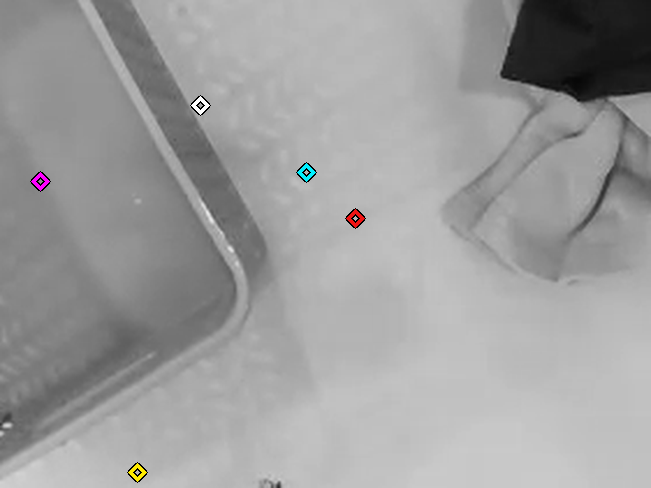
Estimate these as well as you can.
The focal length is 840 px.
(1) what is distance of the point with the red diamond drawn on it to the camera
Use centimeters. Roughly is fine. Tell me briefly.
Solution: The point with the red diamond drawn on it sits about 46 cm away.
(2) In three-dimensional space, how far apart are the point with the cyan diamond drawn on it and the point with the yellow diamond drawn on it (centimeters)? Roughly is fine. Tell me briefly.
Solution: About 21 cm.
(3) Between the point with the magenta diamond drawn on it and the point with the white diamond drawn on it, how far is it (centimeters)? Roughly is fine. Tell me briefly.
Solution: roughly 10 cm
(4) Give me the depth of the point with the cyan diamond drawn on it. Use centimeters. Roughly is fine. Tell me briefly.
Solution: Estimated at 46 cm.
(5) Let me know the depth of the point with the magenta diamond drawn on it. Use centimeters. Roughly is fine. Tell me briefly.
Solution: It's roughly 47 cm from the lens.
